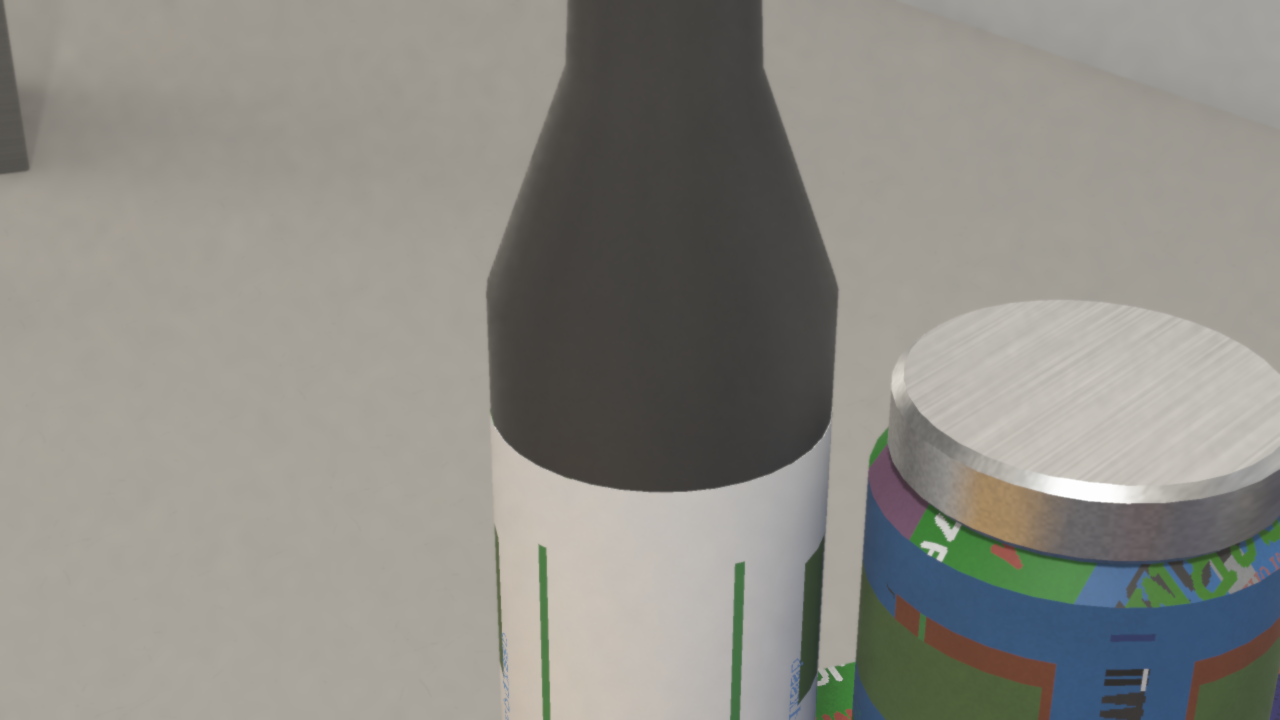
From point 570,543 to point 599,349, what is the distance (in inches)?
1.49

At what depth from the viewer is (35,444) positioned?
2.236 m

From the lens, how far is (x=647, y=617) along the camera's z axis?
0.331 metres

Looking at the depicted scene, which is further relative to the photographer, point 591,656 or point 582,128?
point 591,656

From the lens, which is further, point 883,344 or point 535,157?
point 883,344

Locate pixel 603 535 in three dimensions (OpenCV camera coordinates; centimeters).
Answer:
(-0.6, 2.9, 32.6)

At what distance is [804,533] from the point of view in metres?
0.339

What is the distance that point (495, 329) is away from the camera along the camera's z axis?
12.88 inches

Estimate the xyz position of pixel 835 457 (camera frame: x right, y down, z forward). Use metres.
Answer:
(0.220, 0.110, 2.215)

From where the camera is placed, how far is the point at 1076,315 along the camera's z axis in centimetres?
36.6

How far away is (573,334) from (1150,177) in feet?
9.007

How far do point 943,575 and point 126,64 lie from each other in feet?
10.546

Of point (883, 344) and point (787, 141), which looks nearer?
point (787, 141)

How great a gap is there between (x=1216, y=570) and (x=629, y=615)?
3.82 inches

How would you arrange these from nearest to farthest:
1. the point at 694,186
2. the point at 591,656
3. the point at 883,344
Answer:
the point at 694,186 → the point at 591,656 → the point at 883,344

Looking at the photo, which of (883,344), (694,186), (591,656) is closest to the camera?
(694,186)

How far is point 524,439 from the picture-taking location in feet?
1.075

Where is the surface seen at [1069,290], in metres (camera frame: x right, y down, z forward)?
(0.566, -0.092, 2.594)

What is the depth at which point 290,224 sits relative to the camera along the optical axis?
2775mm

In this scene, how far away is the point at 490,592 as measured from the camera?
1.981m

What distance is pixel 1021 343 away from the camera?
35.6 centimetres

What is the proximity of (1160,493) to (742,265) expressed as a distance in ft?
0.249

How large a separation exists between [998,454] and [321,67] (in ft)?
10.266
